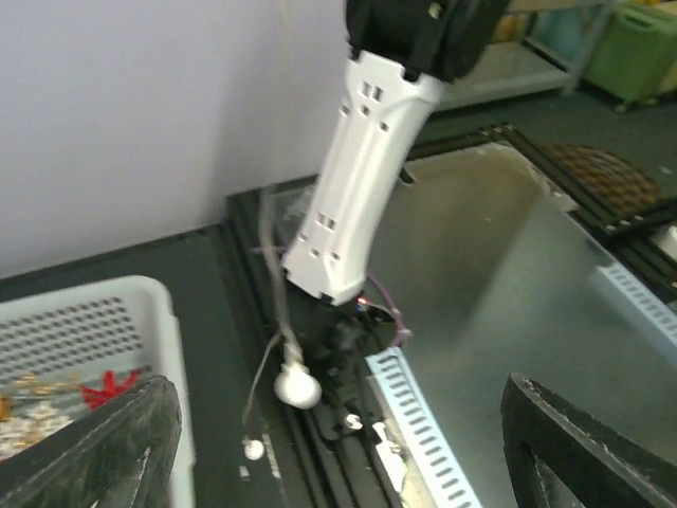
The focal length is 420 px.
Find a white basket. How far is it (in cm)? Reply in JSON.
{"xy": [116, 325], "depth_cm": 44.4}
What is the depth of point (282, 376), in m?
0.44
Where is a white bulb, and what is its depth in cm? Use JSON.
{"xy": [297, 388], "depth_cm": 43.0}
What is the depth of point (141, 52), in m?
0.47
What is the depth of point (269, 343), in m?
0.50
